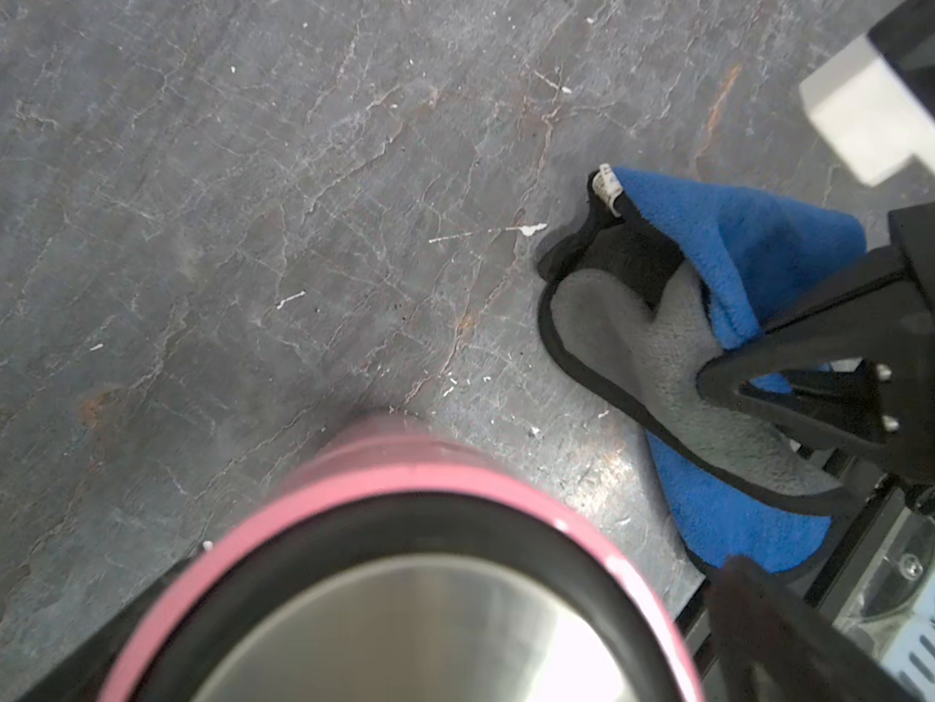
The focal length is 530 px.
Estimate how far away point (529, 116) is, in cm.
31.1
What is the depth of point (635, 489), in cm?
28.1
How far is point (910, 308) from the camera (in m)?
0.17
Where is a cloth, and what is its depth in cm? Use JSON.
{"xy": [745, 249], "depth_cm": 22.5}
